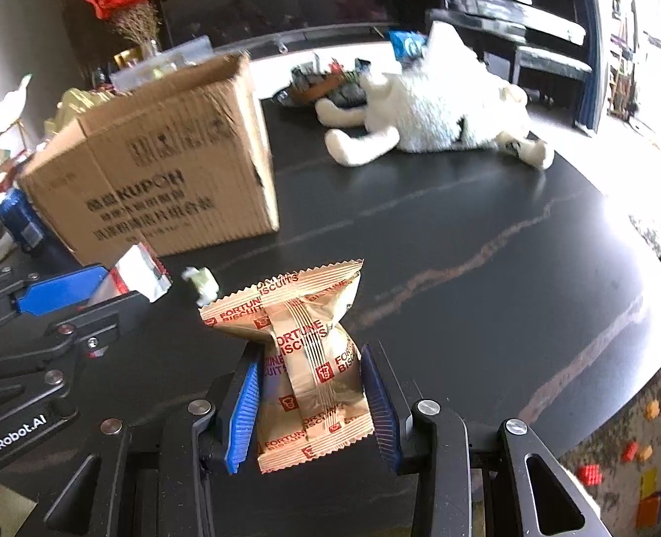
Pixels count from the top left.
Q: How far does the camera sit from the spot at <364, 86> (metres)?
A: 0.342 m
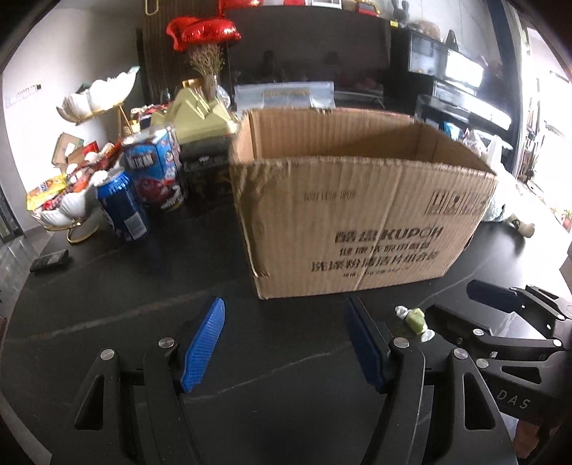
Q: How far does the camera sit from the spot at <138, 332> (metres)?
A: 0.188 m
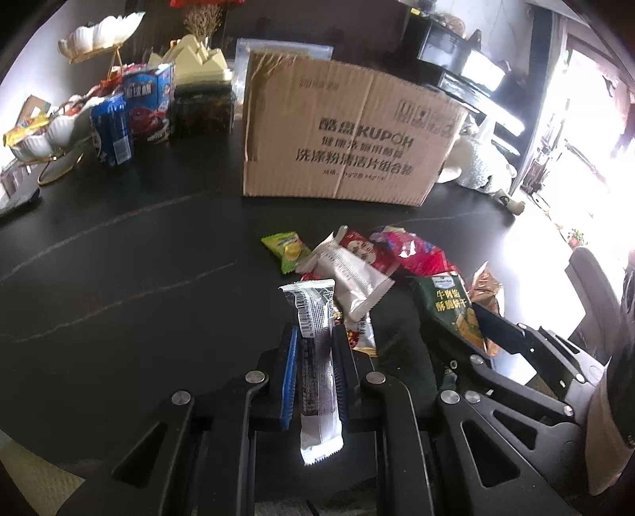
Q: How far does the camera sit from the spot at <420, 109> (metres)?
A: 0.179 m
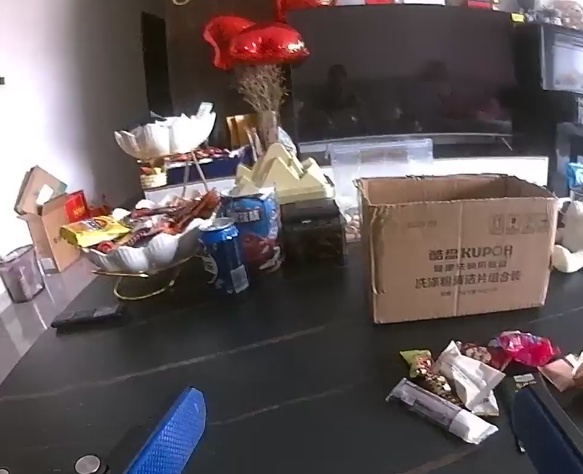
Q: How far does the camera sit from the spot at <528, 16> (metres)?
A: 1.432 m
